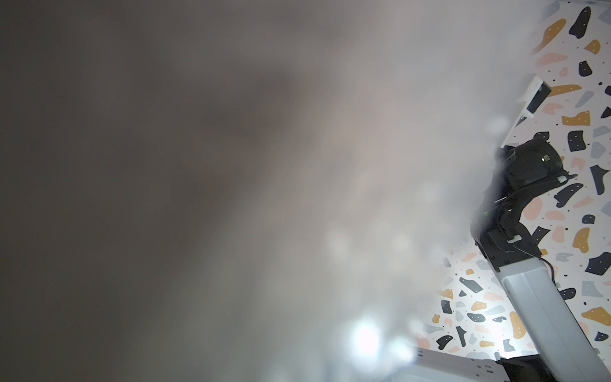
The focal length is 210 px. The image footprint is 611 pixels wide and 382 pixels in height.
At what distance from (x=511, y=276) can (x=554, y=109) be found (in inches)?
17.23

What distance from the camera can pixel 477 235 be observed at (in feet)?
1.004

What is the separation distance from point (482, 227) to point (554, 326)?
18.5cm

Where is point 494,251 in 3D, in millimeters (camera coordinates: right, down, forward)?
(270, 73, 300)

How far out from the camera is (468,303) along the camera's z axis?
636 mm

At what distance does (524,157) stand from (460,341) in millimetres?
642

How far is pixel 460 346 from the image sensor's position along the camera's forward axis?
0.673 meters

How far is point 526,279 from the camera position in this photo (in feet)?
0.977

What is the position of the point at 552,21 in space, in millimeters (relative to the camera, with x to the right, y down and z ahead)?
(536, -351, 459)

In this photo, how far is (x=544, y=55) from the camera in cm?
47.3

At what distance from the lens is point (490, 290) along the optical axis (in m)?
0.603

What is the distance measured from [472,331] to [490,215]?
55.5 cm

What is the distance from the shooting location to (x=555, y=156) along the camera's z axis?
0.906 ft

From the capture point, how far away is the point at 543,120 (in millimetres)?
492

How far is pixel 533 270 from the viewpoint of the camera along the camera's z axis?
0.963 ft

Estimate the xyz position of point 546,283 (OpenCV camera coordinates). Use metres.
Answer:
(0.336, 0.112, 0.293)
